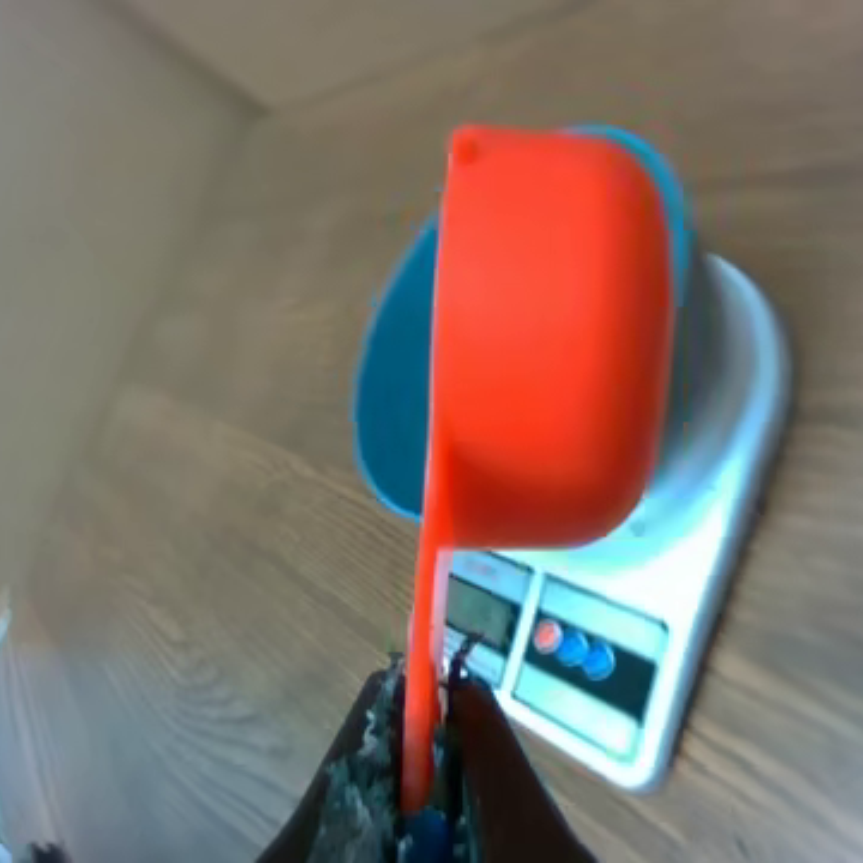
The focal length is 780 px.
* **L/R offset from the jaws to the scoop:** right by 1.2 cm
* **the scoop camera depth:** 8.8 cm
* **lateral move to align with the white scale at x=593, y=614:** right by 5.8 cm
* **the scoop up/down from approach axis (gripper frame):** up by 4.7 cm
